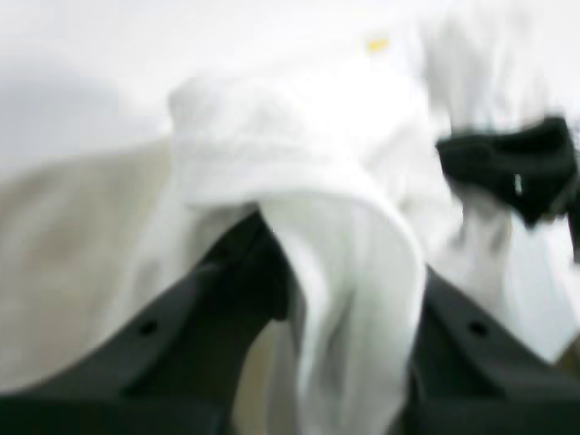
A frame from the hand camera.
Q1. Hey, which is nearer the camera, the spot at (78, 200) or the spot at (342, 46)?
A1. The spot at (78, 200).

Q2. How much further from the lens than the spot at (78, 312) is the spot at (561, 56)?
A2. 8.4 in.

Q3. The spot at (35, 245) — depth?
A3. 5.8 in.

Q4. What's the z-distance of the spot at (331, 51) from the camera?
A4. 8.8 in.

Q5. What's the distance from my viewpoint to the spot at (57, 42)?
A5. 6.3 in.

Q6. Measure the straight-line distance from the spot at (561, 56) to the spot at (342, 46).
A6. 12.8 in.

